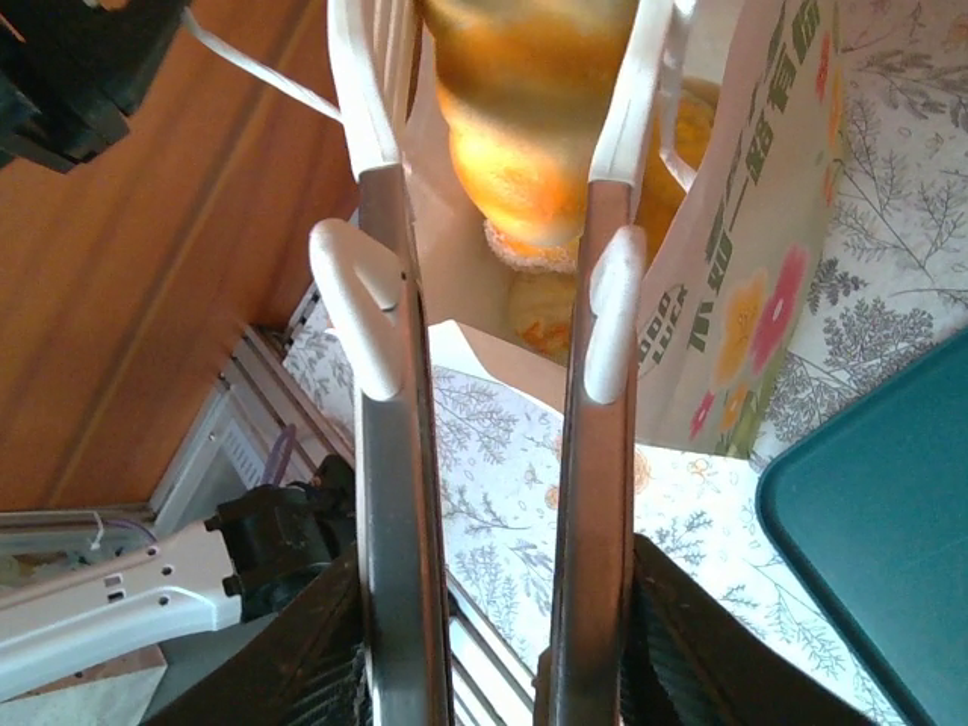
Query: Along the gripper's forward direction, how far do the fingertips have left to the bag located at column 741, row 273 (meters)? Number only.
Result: 0.152
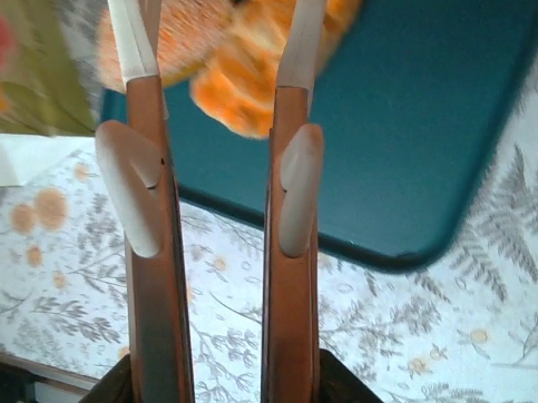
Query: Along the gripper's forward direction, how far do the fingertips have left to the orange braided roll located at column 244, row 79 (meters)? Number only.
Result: 0.186
